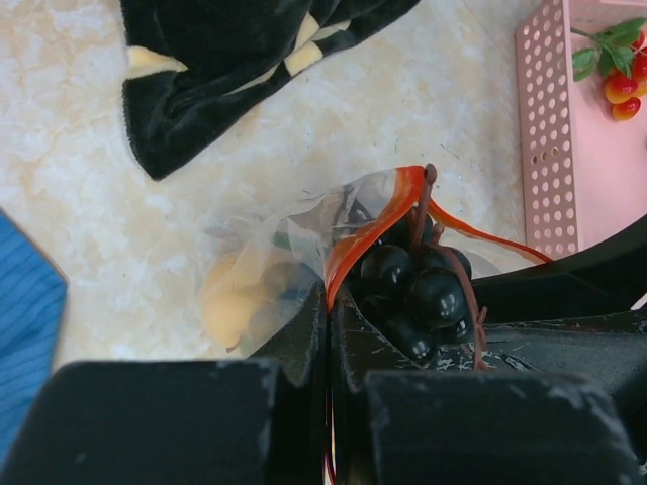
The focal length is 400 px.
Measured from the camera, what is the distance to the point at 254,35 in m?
0.310

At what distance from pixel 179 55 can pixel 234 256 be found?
18.1cm

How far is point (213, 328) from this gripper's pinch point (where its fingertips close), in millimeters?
240

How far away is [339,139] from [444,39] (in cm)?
15.8

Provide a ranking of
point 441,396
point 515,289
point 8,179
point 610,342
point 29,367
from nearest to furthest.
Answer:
point 441,396, point 610,342, point 515,289, point 29,367, point 8,179

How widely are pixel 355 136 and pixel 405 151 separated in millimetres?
53

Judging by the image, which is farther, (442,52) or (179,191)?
(442,52)

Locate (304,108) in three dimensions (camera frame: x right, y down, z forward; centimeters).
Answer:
(-2.3, -13.0, 38.2)

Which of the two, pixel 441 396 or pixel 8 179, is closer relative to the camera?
pixel 441 396

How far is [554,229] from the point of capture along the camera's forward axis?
0.360m

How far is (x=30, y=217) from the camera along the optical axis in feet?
1.122

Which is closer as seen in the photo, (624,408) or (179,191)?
(624,408)

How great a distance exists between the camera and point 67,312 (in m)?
0.341

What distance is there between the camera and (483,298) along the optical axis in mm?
176

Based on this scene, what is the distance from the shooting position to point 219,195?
14.41 inches

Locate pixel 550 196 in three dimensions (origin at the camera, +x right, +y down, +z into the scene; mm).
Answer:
(207, -43, 366)

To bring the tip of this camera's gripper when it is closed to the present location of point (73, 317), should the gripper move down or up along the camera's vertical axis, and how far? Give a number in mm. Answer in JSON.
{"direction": "down", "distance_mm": 46}

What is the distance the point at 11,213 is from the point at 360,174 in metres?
0.313

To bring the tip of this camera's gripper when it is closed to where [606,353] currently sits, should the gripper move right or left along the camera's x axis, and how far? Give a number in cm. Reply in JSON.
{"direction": "right", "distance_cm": 8.7}

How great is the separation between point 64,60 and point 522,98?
1.458 feet

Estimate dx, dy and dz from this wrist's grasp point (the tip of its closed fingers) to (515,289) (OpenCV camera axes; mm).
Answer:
(80, 1, 22)

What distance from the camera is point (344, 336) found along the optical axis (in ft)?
0.310

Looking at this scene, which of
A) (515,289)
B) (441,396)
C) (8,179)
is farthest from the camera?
(8,179)

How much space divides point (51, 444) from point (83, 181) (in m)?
0.383

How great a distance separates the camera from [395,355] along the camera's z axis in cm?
8.5

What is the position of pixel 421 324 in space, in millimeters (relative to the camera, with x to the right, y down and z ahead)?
(33, 29, 142)

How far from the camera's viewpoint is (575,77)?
41.5 cm
